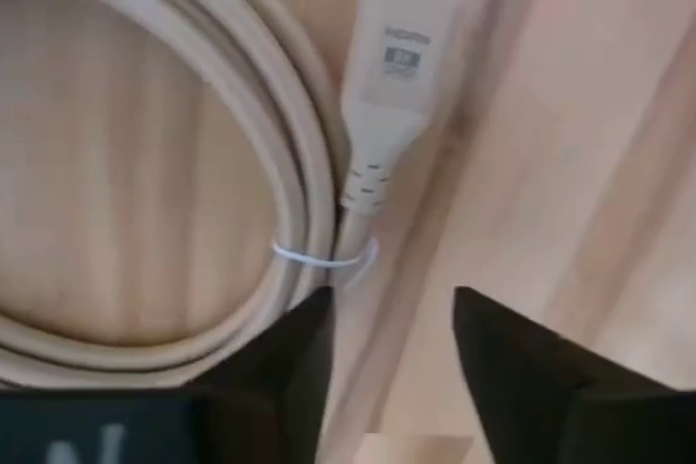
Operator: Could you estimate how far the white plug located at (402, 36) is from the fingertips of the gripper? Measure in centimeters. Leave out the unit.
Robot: 6.5
